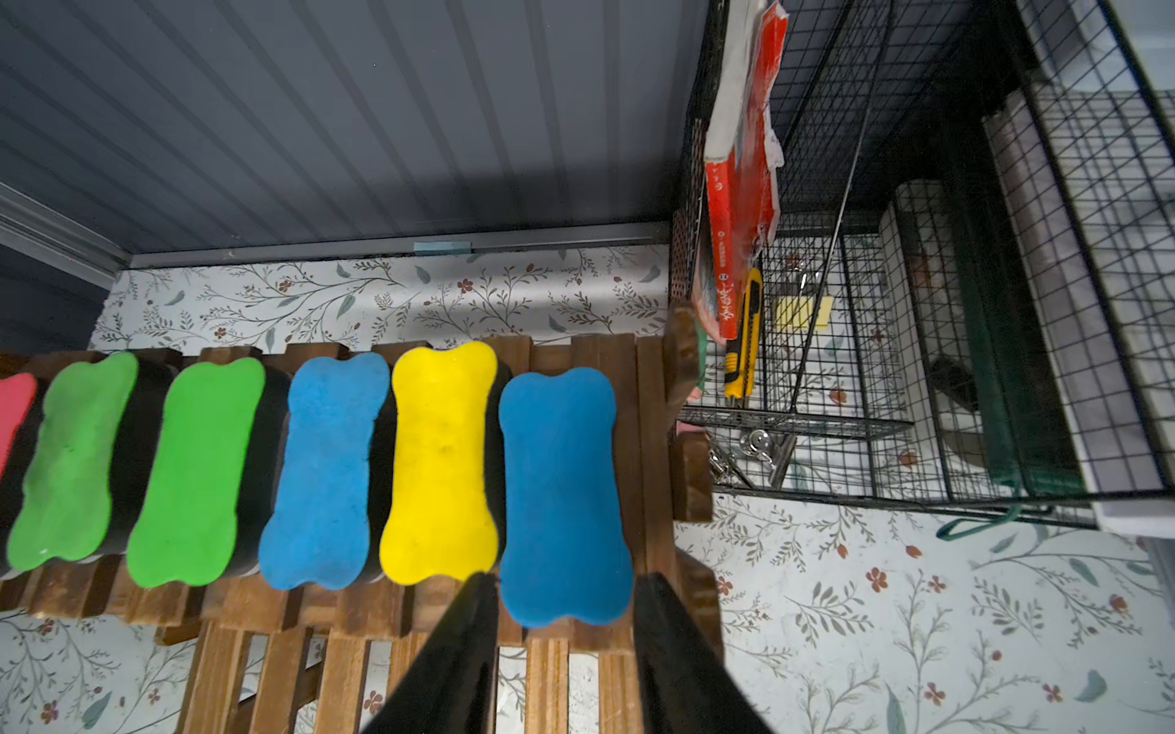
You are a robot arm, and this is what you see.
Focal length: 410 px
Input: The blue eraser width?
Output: ~1.4 in
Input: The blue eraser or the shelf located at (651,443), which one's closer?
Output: the blue eraser
